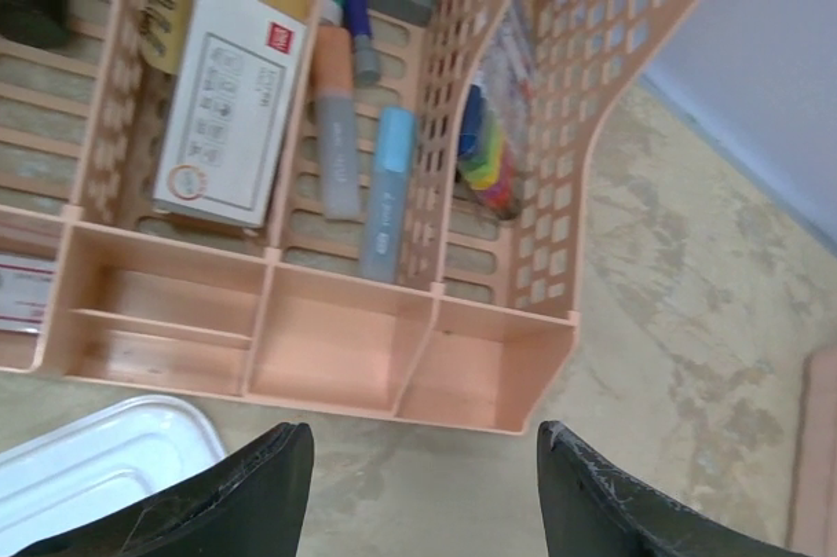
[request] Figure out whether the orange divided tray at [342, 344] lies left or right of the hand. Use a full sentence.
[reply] Aligning the TCP with the orange divided tray at [342, 344] requires a shift to the left.
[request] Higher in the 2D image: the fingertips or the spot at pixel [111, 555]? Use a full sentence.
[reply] In the 2D image, the fingertips appear higher than the spot at pixel [111, 555].
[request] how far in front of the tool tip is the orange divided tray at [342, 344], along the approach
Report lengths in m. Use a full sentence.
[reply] To be level with the orange divided tray at [342, 344], the gripper must still advance 0.14 meters.
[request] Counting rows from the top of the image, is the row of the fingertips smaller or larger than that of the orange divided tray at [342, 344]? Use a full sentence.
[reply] The row number is larger for the fingertips.
